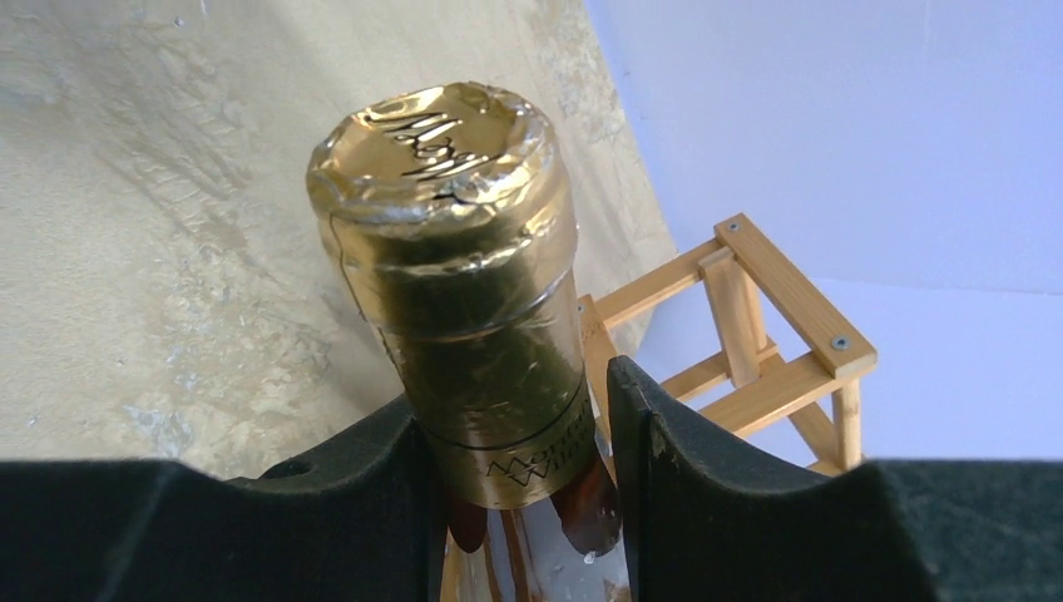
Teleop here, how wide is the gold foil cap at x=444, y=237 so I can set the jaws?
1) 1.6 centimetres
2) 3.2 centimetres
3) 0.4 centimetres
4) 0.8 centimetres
2
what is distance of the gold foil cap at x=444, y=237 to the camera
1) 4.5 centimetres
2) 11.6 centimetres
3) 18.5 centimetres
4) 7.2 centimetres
4
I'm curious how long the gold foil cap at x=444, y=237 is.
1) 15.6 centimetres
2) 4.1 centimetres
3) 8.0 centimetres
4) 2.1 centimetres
3
